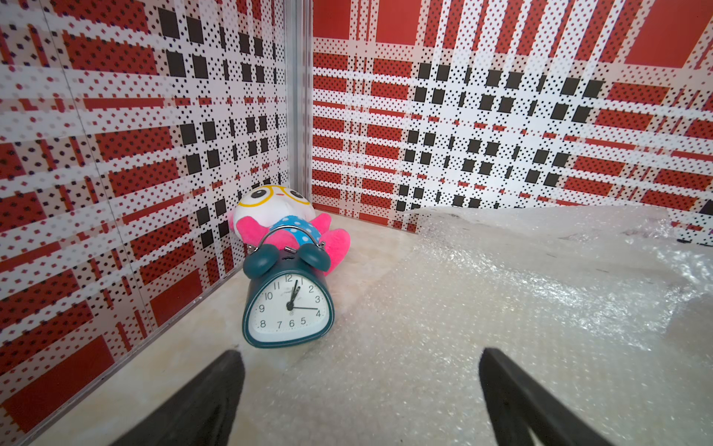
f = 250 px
to reach the alarm clock at (287, 309) do the jaws go right?
No.

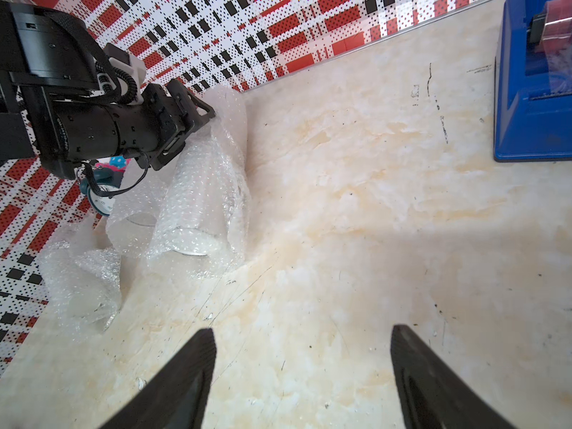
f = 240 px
to reach the vase at (196, 241) do the jaws go right?
No.

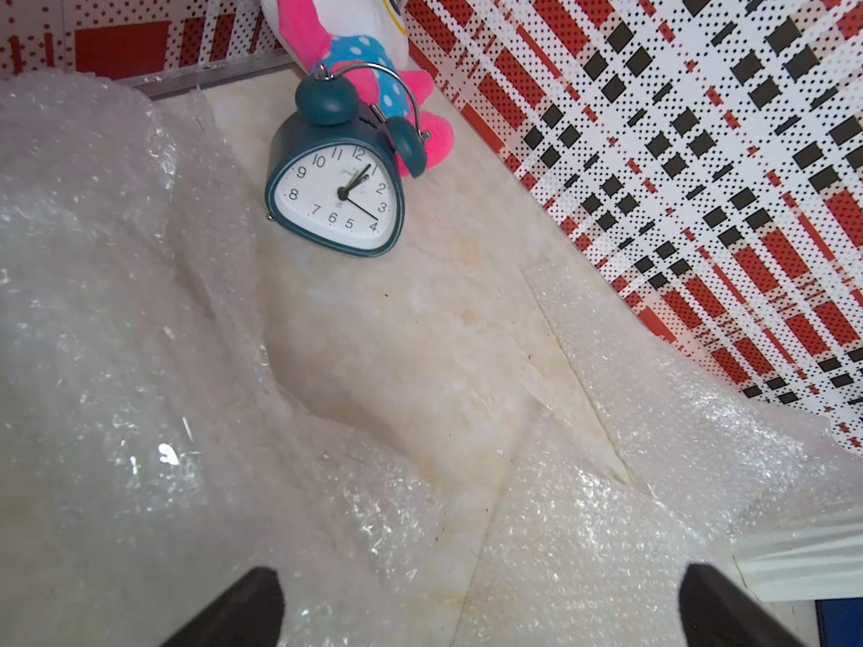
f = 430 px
to reach the bubble wrap at (575, 563) do the jaws go right?
Yes.

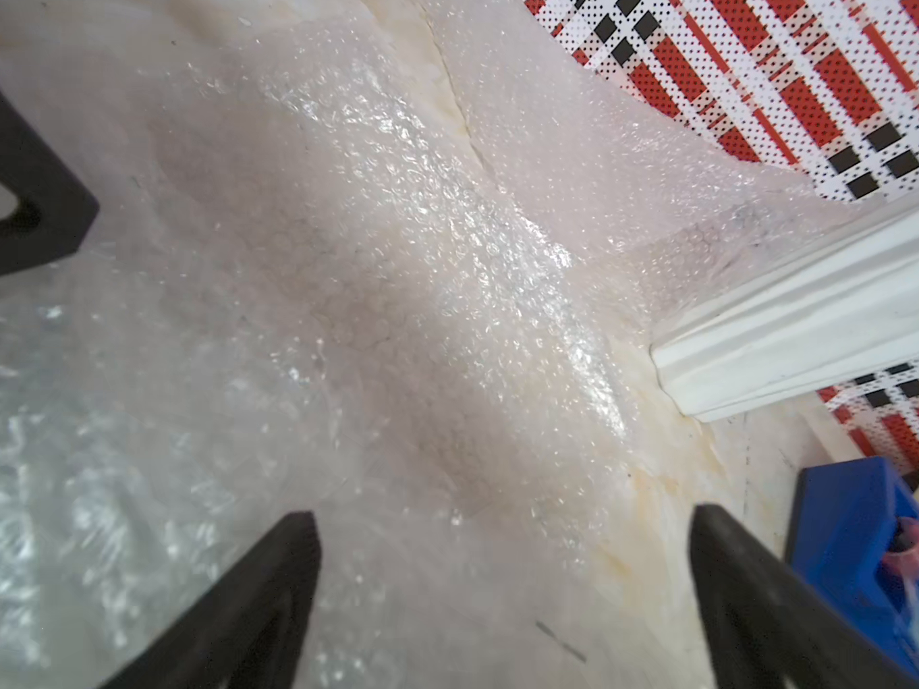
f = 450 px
to reach the blue tape dispenser at (855, 538) do the jaws go right?
Yes.

